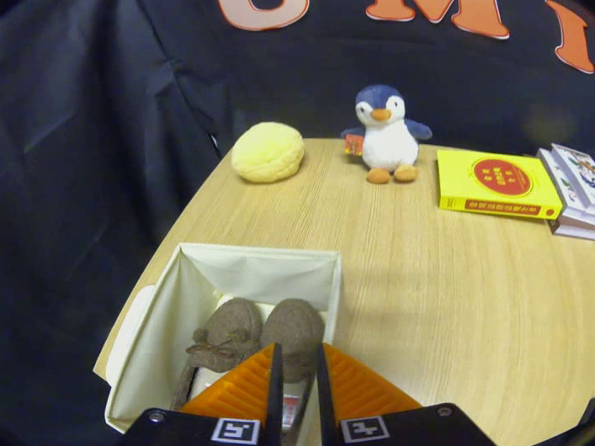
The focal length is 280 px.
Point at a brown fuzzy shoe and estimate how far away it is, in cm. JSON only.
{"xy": [292, 329], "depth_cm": 29.7}
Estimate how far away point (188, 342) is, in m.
0.307
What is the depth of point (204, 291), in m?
0.345
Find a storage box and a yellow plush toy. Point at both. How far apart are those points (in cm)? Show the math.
Storage box: at (214, 273), depth: about 32.9 cm
Yellow plush toy: at (270, 148), depth: about 55.1 cm
Offset across the image: about 26.8 cm
Depth offset = 55.1 - 32.9 = 22.2 cm
Distance = sqrt(offset across the image^2 + depth offset^2) = sqrt(26.8^2 + 22.2^2) = 34.8 cm
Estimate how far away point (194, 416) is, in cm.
7.0
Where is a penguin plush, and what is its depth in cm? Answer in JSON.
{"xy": [390, 146], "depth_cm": 51.2}
